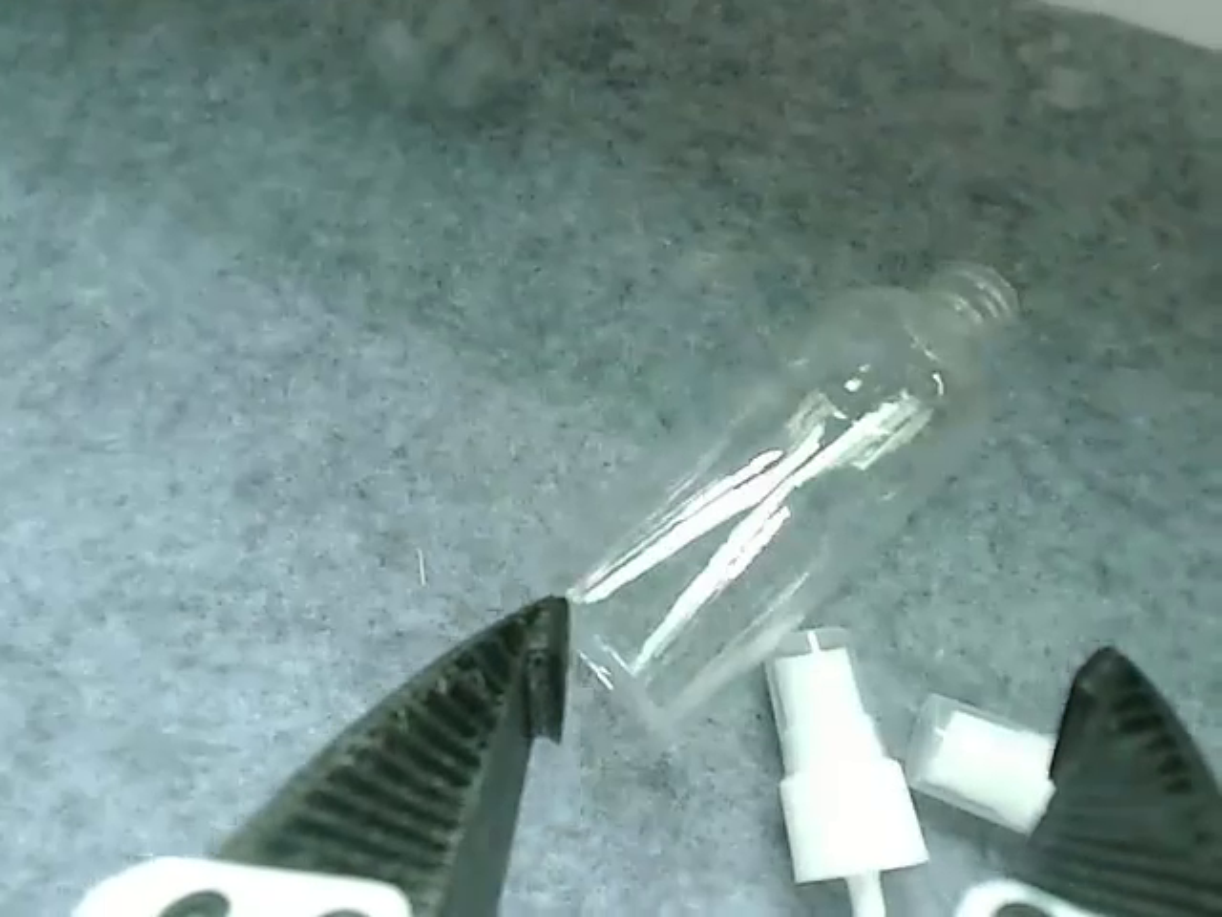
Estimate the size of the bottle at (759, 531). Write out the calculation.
Physical size ≈ 13.3 cm
Edge pixels: (615, 690), (995, 273)
Size in the image = √((995 − 615)² + (690 − 273)²) = 564 px
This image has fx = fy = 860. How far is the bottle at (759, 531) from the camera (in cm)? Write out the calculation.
Depth = focal length × physical size ÷ size in the image = 860 × 13.3 ÷ 564 = 20.3 cm
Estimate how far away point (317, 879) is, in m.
0.073
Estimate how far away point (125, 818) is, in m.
0.168
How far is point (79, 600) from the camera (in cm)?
18.5
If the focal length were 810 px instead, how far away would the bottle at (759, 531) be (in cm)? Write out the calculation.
Depth = focal length × physical size ÷ size in the image = 810 × 13.3 ÷ 564 = 19.1 cm
